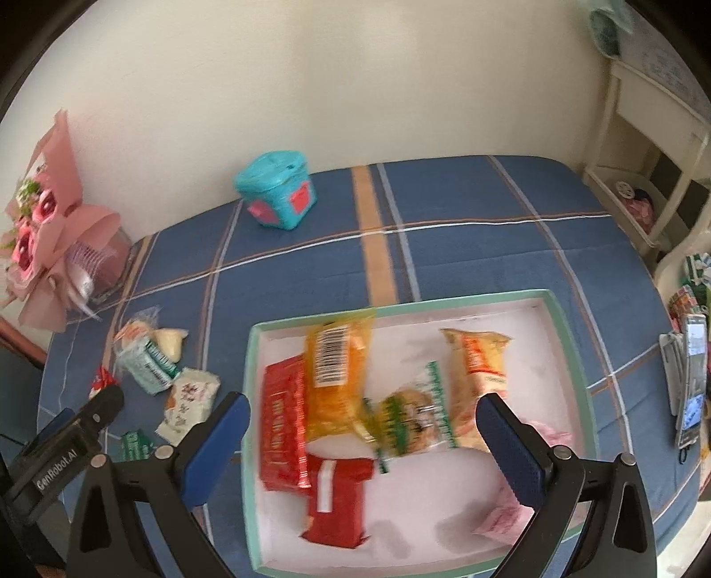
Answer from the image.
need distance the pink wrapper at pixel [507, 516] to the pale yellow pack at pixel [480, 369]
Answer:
12.1 centimetres
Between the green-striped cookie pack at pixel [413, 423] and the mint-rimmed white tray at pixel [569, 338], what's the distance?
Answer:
16.7 centimetres
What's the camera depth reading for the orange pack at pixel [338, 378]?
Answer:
19.0 centimetres
